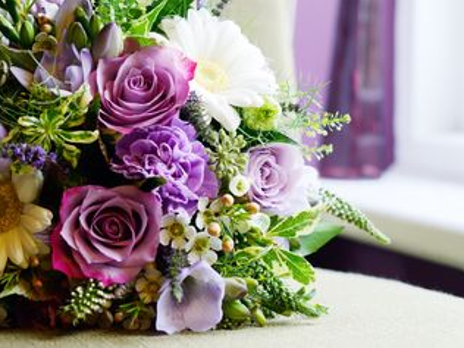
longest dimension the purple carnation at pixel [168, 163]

around 65 mm

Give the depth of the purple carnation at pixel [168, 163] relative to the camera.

around 959 mm

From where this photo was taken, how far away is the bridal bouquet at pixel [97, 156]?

around 990 mm

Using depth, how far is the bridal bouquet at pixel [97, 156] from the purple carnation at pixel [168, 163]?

around 53 mm

